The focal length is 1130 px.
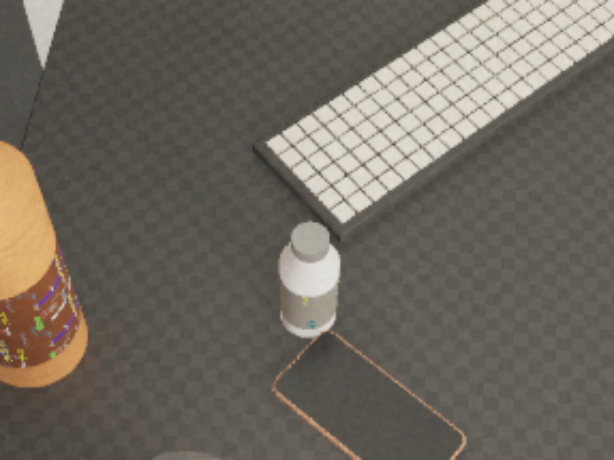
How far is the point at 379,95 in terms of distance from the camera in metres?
1.089

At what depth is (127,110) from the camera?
3.594 feet

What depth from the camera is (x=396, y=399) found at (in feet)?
3.070

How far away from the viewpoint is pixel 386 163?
3.450 ft

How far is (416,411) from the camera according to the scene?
36.62 inches

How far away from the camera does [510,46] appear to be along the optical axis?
1128mm

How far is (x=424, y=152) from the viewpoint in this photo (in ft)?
3.461

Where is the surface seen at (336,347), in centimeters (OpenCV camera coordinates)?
(2.6, 10.0, 95.9)

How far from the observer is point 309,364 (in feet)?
3.119

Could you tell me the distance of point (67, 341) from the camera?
3.007 feet
